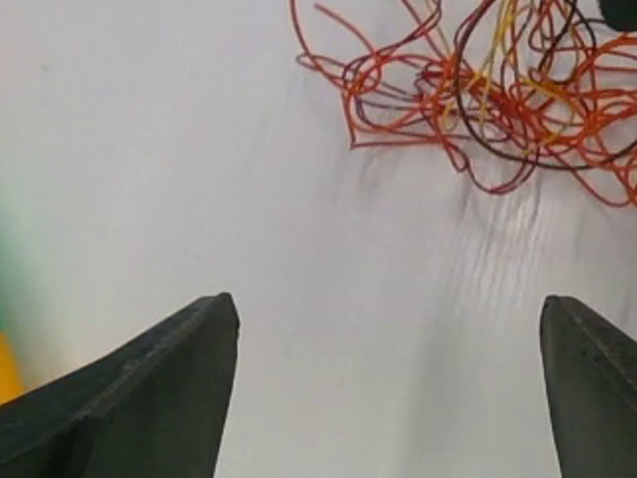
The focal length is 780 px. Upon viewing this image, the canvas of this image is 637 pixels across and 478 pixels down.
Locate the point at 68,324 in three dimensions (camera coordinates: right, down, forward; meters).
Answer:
(-0.109, 0.038, 0.359)

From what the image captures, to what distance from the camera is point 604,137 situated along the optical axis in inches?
12.48

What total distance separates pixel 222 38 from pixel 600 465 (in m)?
0.32

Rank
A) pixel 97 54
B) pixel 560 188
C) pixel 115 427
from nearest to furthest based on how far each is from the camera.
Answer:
pixel 115 427, pixel 560 188, pixel 97 54

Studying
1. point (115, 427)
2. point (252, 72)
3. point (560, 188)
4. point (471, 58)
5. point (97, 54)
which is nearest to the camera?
point (115, 427)

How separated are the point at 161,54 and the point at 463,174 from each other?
0.532ft

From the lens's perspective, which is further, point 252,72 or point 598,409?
point 252,72

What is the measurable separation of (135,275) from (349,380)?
109 millimetres

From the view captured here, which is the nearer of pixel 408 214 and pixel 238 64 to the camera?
pixel 408 214

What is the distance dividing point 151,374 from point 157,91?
292 mm

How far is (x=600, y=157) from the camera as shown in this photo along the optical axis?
315 mm

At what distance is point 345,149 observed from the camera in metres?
0.35

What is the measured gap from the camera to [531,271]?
1.022 ft

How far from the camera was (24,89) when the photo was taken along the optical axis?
0.40m

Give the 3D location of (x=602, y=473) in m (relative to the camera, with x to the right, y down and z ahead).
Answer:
(0.039, 0.032, 0.102)

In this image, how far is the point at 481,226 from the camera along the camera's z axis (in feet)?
1.06

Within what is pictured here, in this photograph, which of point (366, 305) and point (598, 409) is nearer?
point (598, 409)

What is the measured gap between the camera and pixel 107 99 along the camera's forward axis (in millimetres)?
387

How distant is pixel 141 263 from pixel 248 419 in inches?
3.42

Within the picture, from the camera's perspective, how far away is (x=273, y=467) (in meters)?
0.32

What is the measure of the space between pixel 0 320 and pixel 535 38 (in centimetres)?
27.2

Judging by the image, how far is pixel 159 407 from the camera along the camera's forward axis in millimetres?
112

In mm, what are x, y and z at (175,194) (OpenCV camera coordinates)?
(-64, -20, 363)
